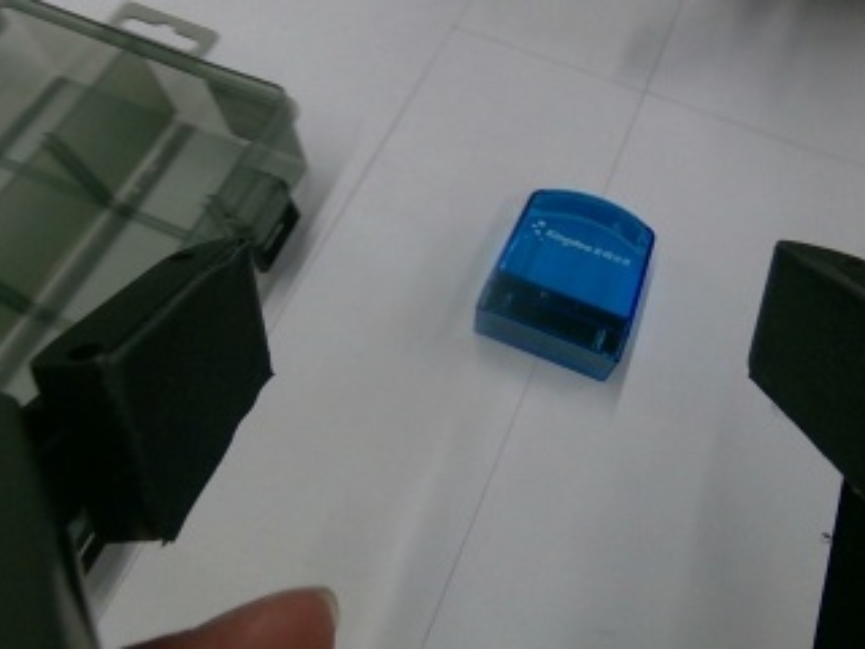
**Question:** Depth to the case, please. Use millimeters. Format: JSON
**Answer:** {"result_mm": 206}

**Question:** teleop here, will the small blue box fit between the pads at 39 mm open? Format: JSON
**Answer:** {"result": false}

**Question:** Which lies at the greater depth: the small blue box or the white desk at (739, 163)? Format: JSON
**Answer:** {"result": "white desk"}

